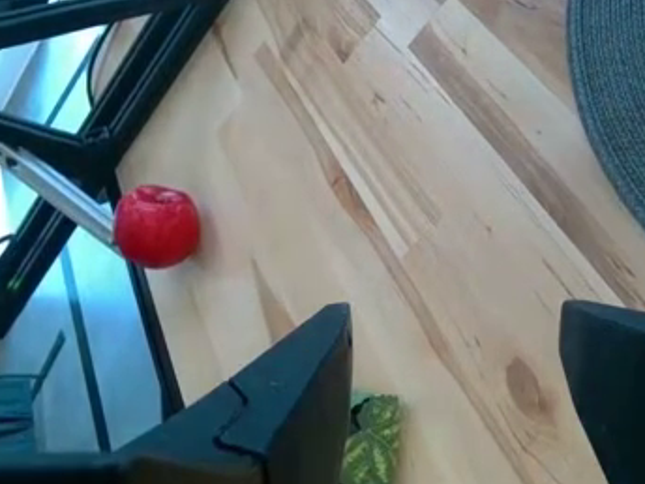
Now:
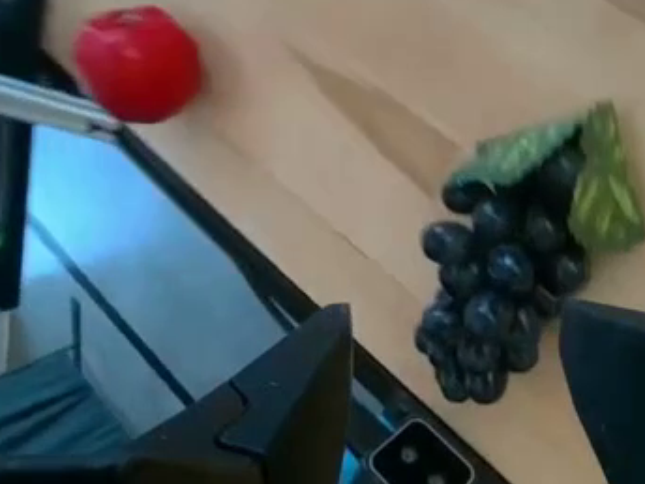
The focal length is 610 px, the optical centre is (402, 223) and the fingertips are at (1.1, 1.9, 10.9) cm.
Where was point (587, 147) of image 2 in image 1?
[362, 420]
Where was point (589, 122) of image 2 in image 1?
[370, 404]
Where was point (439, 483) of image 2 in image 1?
out of view
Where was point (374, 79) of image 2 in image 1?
[284, 297]
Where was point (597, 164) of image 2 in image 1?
[368, 432]
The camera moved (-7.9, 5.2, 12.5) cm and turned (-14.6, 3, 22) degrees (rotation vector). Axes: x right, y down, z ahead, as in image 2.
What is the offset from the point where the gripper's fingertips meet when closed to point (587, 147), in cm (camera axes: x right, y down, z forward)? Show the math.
In image 1: (362, 420)
Lens distortion: small
Without the rotation = (362, 420) rotated by (14.6, -3, -22) degrees = (378, 268)
Disparity in x = 378 - 587 = -209 px
Pixels from centre = 378 - 402 = -24 px
Depth = (focal length × move right - pixels from centre × move ahead) / disparity = (610 × (-7.9) - (-24) × 12.5) / (-209) = (-4819 - (-300)) / (-209) = -4519 / (-209) = 21.6 cm
Right of the camera = (x - centre x) × depth / focal length = (587 - 402) × 21.6 / 610 = 6.6 cm
Down from the camera = (y - centre y) × depth / focal length = (147 - 223) × 21.6 / 610 = -2.7 cm
Offset = (right, down, depth) - fingertips = (6.6, -2.7, 21.6) - (1.1, 1.9, 10.9) = (5.5, -4.6, 10.7) cm
Between the fingers? no
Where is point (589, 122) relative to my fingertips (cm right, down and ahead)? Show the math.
In image 1: (370, 404)
Lens distortion: small
Without the rotation = (370, 404) rotated by (14.6, -3, -22) degrees = (379, 252)
Disparity in x = 379 - 589 = -210 px
Pixels from centre = 379 - 402 = -23 px
Depth = (focal length × move right - pixels from centre × move ahead) / disparity = (610 × (-7.9) - (-23) × 12.5) / (-210) = (-4819 - (-287.5)) / (-210) = -4531.5 / (-210) = 21.6 cm
Right of the camera = (x - centre x) × depth / focal length = (589 - 402) × 21.6 / 610 = 6.6 cm
Down from the camera = (y - centre y) × depth / focal length = (122 - 223) × 21.6 / 610 = -3.6 cm
Offset = (right, down, depth) - fingertips = (6.6, -3.6, 21.6) - (1.1, 1.9, 10.9) = (5.5, -5.5, 10.7) cm
Between the fingers? no
